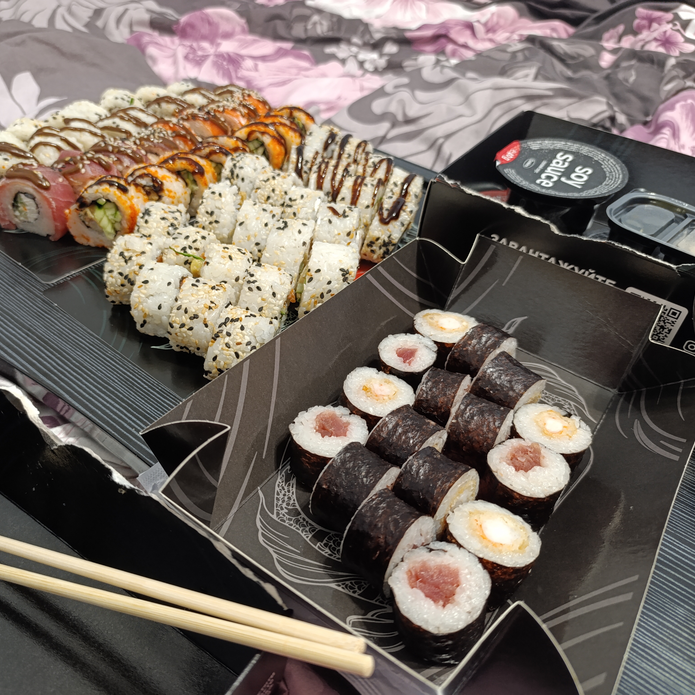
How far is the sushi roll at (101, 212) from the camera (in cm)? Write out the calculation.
Edges: (129, 183), (82, 244)
Real size ≈ 5.0 cm
Size in the image = √((129 − 82)² + (244 − 183)²) = 77 px
Focal length ≈ 610 px
Distance = focal length × real size ÷ size in the image = 610 × 5.0 ÷ 77 = 39.6 cm
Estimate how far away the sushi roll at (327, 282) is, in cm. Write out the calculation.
Edges: (330, 243), (301, 317)
Real size ≈ 4.7 cm
Size in the image = √((330 − 301)² + (317 − 243)²) = 79 px
Distance = focal length × real size ÷ size in the image = 610 × 4.7 ÷ 79 = 36.3 cm
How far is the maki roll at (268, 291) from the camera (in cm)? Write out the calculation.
Edges: (276, 266), (261, 314)
Real size ≈ 2.9 cm
Size in the image = √((276 − 261)² + (314 − 266)²) = 50 px
Distance = focal length × real size ÷ size in the image = 610 × 2.9 ÷ 50 = 35.4 cm
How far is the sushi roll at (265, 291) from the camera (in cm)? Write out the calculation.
Edges: (276, 266), (260, 314)
Real size ≈ 2.9 cm
Size in the image = √((276 − 260)² + (314 − 266)²) = 51 px
Distance = focal length × real size ÷ size in the image = 610 × 2.9 ÷ 51 = 34.7 cm
